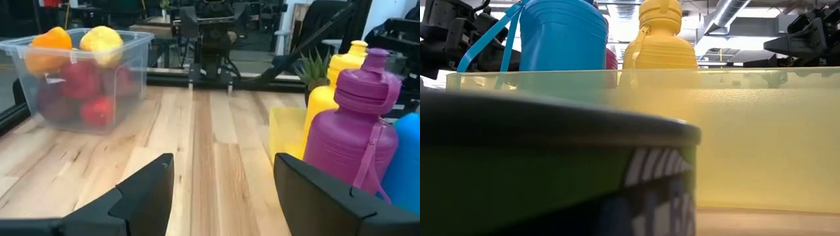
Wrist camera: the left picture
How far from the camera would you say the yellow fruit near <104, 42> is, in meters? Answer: around 0.42m
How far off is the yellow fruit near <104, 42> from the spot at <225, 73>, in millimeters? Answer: around 372mm
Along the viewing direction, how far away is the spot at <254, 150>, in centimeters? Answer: around 46cm
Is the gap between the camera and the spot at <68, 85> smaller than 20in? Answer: yes
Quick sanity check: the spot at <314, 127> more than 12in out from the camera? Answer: no
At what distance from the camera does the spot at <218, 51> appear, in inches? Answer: around 27in
